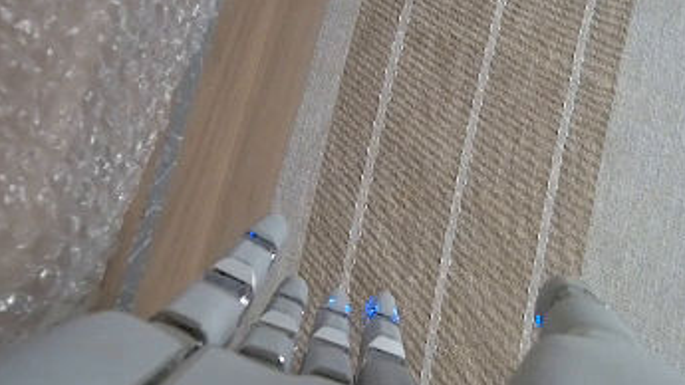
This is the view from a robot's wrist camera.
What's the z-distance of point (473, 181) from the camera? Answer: 20.2 in
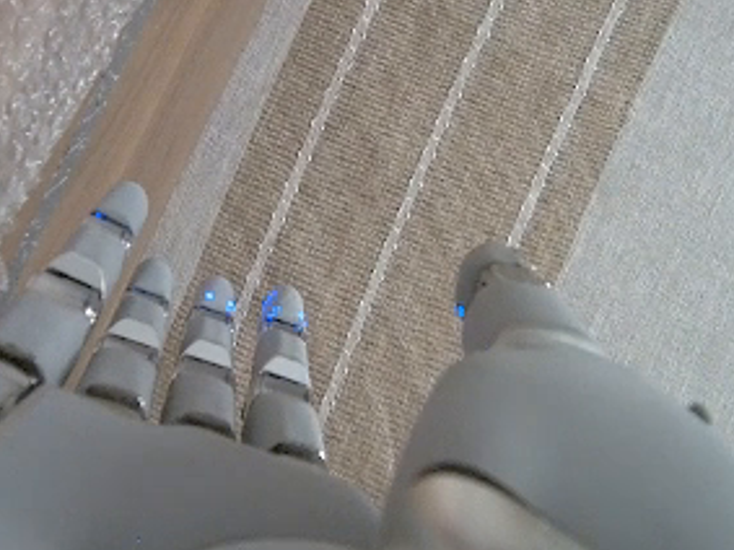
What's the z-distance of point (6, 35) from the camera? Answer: 6.5 in
